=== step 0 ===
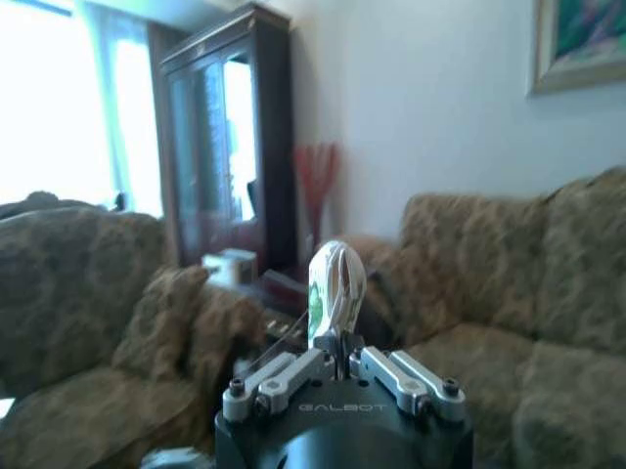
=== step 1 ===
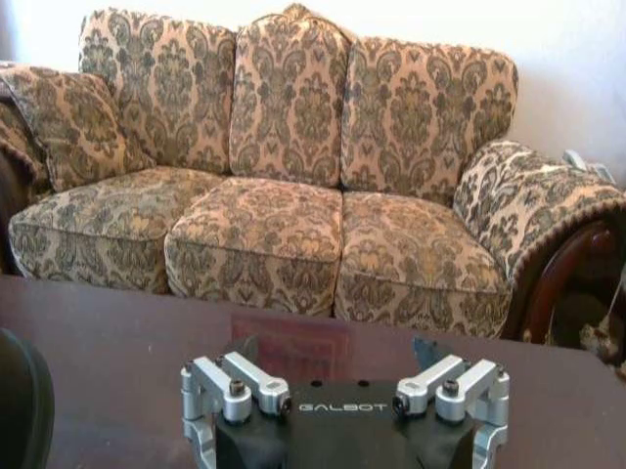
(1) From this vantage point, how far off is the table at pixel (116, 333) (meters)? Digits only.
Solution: 0.55
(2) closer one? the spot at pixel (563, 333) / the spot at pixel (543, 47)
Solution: spot at pixel (563, 333)
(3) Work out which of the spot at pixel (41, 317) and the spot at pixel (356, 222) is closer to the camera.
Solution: spot at pixel (41, 317)
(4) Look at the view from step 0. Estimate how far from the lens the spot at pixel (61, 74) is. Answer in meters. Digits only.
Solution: 3.06
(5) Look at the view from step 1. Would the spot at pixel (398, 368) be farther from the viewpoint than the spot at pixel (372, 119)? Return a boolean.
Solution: False
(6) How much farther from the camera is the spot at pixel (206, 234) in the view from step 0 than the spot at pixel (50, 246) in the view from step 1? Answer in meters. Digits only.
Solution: 2.35
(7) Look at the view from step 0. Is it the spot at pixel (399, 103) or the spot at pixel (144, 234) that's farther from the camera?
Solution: spot at pixel (399, 103)
